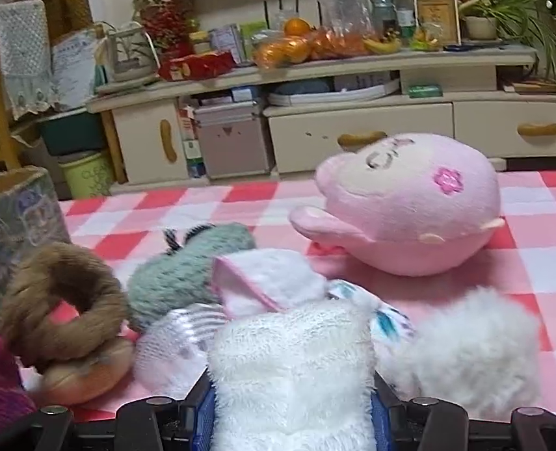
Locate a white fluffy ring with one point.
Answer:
[292, 390]

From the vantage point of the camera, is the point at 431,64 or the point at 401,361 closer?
the point at 401,361

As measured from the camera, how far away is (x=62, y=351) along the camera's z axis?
206 mm

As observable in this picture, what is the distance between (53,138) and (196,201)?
1395 millimetres

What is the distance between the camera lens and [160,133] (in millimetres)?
1477

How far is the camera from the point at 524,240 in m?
0.308

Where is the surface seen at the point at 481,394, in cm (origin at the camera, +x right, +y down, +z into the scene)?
(7.8, 6.4, 16.5)

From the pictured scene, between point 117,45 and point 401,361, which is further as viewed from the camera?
point 117,45

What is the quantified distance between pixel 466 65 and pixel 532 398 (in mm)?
1222

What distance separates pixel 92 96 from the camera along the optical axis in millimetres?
1621

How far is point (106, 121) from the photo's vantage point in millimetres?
1518

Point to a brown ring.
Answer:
[65,299]

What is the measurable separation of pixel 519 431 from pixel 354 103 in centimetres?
129.1

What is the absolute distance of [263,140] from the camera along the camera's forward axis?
1382mm

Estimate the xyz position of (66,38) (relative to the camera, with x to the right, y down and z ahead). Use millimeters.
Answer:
(-819, -733, 1642)

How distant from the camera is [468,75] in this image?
122.2cm

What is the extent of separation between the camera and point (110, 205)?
0.513 m

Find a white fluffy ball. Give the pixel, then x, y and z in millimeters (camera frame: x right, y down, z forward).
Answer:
[468, 351], at (71, 47, 167)

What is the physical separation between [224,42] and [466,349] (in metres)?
1.431
